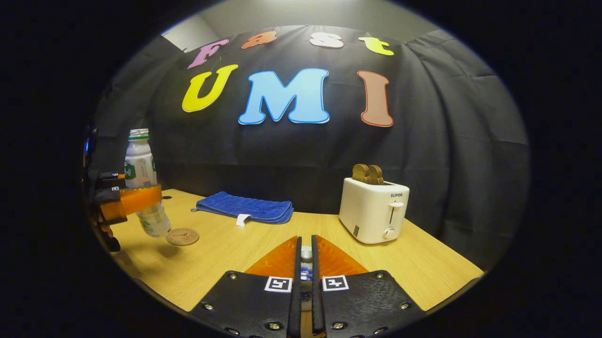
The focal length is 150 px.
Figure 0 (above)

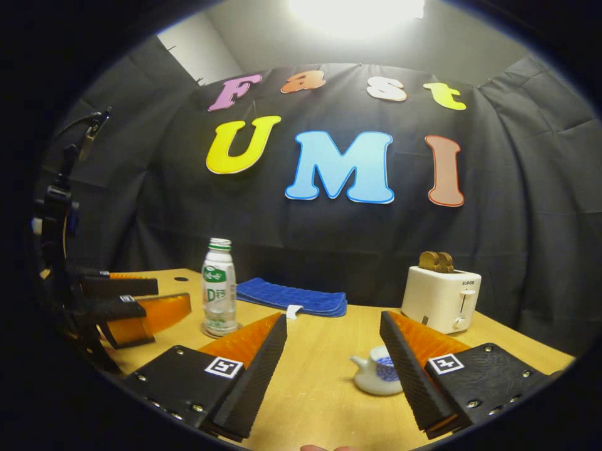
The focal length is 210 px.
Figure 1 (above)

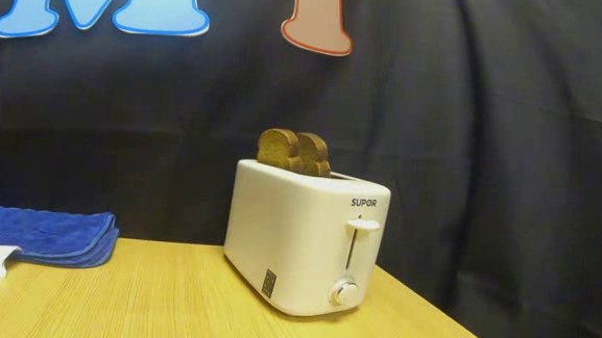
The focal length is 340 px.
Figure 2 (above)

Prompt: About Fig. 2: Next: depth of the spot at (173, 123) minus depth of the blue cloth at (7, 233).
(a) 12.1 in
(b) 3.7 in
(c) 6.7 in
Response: c

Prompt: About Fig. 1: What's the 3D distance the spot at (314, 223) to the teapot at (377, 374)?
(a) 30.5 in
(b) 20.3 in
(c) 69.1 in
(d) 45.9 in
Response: b

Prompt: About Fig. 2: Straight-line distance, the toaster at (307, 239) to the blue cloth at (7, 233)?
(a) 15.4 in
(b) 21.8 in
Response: a

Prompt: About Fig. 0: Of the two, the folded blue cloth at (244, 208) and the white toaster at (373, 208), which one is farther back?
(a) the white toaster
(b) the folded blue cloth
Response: b

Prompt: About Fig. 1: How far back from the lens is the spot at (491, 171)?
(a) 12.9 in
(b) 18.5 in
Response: b

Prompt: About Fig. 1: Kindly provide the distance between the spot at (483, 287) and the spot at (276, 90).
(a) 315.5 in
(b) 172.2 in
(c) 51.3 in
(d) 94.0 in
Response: c

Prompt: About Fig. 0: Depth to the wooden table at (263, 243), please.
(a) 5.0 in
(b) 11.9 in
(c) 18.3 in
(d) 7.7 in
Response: b

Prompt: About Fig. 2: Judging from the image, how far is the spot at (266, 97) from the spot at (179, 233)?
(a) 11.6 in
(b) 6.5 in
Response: a

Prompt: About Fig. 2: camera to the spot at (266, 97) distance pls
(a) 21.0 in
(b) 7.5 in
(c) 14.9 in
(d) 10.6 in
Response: a

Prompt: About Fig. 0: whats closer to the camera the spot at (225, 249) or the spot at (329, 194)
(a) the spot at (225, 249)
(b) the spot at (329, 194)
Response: a

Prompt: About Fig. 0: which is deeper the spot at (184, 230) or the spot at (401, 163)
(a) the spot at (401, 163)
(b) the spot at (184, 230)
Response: a

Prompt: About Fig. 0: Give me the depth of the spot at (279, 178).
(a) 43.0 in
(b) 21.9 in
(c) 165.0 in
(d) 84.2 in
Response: b

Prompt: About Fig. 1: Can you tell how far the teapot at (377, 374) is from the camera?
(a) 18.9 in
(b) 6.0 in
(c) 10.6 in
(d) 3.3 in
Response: b

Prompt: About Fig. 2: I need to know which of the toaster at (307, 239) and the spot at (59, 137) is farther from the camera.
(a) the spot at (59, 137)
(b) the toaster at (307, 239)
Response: a

